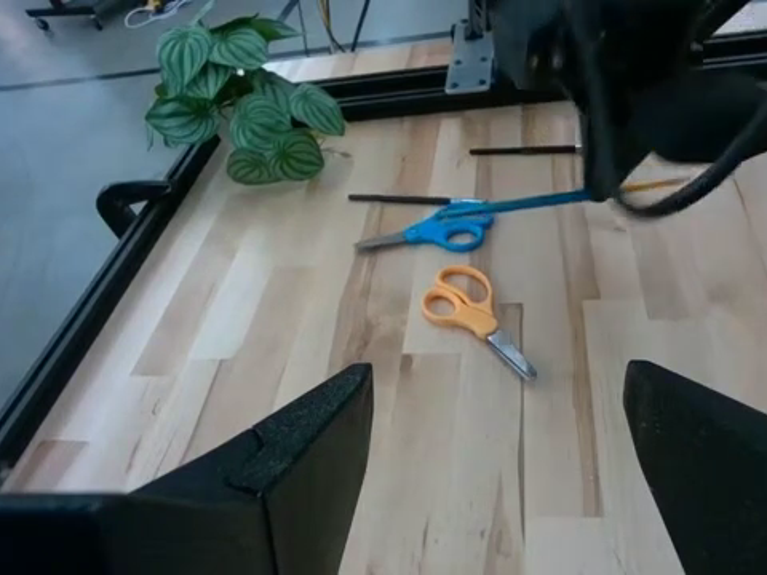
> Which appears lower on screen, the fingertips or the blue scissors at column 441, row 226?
In the camera image, the fingertips appear lower than the blue scissors at column 441, row 226.
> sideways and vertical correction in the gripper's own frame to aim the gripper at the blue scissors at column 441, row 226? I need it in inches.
Shift 0.8 in to the left and 1.7 in down.
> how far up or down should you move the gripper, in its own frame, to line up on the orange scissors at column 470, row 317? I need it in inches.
Move 3.6 in down.
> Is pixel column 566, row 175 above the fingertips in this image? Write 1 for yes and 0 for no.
1.
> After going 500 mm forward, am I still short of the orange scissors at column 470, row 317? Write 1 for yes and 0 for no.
0
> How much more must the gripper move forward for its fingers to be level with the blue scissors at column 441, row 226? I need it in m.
About 0.345 m along the axis.
